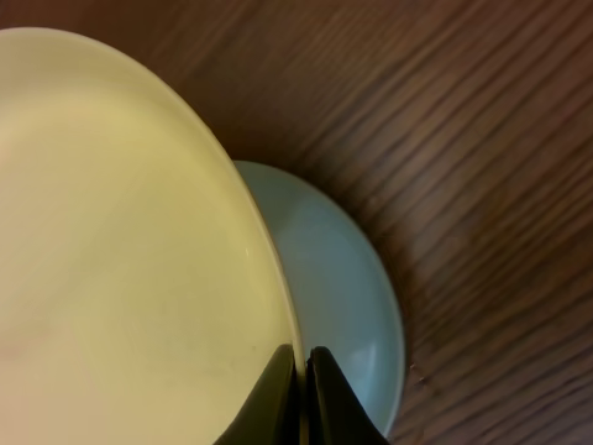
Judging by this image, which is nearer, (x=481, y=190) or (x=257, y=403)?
(x=257, y=403)

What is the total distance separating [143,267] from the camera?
112mm

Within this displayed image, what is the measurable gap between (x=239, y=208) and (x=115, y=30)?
0.216 m

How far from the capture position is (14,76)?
12.0 centimetres

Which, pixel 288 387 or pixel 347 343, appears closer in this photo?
pixel 288 387

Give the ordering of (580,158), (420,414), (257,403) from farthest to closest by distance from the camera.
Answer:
(420,414), (580,158), (257,403)

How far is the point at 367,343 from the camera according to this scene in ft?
0.635

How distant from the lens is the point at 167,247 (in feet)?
0.361

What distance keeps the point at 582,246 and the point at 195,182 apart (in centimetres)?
16.6

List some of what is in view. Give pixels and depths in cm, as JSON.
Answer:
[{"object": "yellow-green plate", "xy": [83, 247], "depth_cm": 11.9}, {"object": "pale blue plate", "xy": [336, 297], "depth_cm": 19.7}]

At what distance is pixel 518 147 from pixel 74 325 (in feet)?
0.619

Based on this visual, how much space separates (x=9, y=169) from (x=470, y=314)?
19.4 centimetres

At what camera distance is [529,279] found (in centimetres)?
17.9

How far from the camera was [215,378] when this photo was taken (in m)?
0.104

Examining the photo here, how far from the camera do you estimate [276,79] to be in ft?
0.716

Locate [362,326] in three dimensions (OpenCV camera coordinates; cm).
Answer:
(3.2, 5.1, 19.4)

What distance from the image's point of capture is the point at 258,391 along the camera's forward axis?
70mm

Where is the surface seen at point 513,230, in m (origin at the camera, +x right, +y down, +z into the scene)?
(0.099, 0.004, 0.181)
